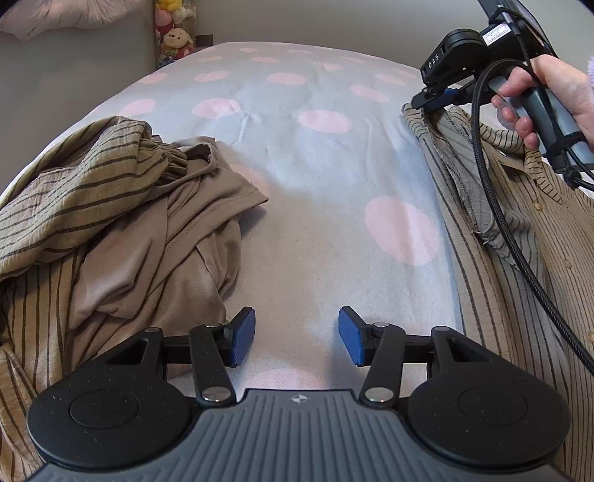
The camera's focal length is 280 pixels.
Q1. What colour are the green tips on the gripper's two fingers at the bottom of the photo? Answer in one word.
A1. Blue

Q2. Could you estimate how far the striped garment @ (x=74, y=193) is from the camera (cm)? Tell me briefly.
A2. Its depth is about 11.6 cm.

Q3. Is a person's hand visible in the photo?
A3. Yes, a hand is visible at the upper right.

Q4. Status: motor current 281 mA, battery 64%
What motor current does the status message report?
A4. The motor current is 281 mA.

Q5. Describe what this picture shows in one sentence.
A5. A gripper camera looks over a bed with a spotted cover, where striped clothes lie on the left and a hand-held device grips another striped garment on the right.

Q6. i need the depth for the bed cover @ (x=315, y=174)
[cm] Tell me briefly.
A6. Looks like 25.2 cm.

